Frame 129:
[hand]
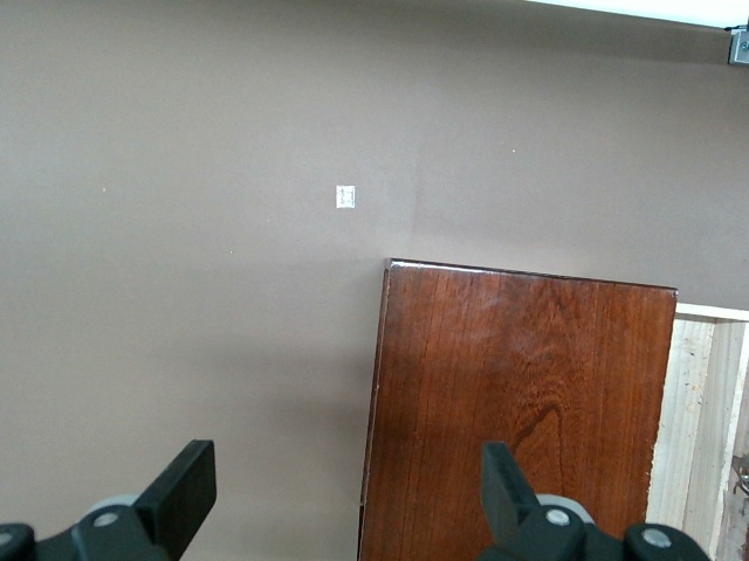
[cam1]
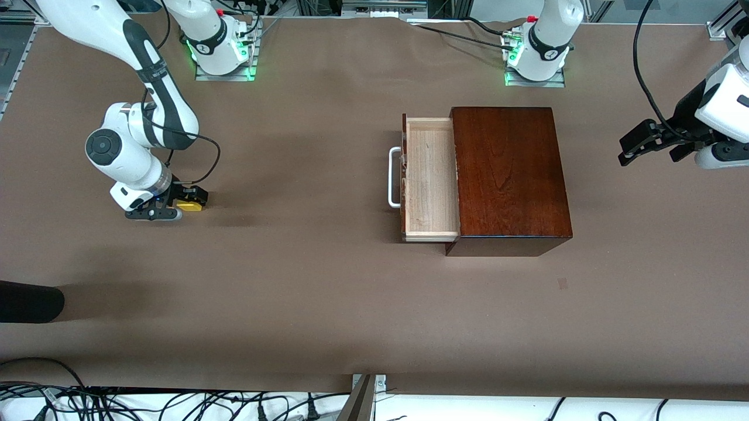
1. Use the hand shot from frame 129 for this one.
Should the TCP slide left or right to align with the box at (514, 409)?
right
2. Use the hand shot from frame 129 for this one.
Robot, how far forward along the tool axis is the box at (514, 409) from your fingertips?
23.0 cm
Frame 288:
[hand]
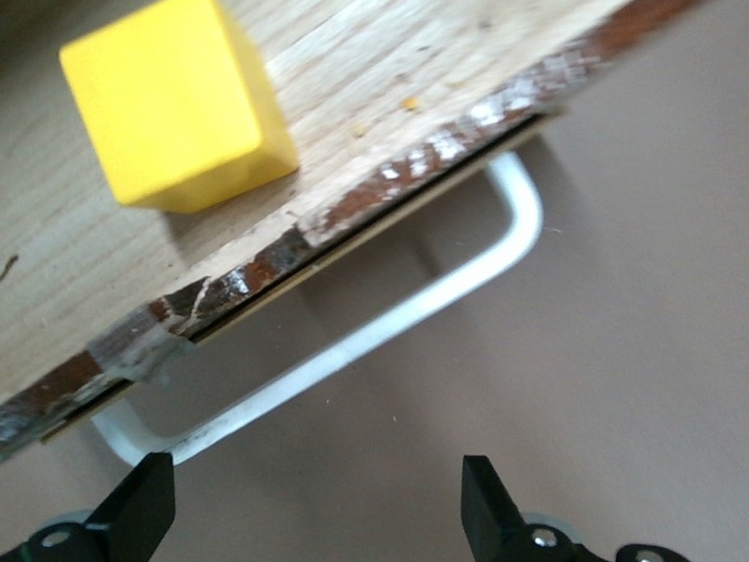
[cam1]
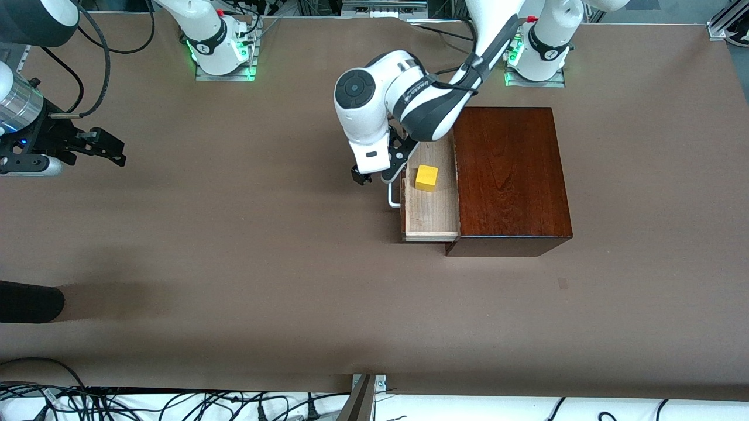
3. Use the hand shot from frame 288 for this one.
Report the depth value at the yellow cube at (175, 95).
14.0 cm
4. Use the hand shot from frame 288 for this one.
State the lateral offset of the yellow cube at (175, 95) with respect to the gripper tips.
left 4.0 cm
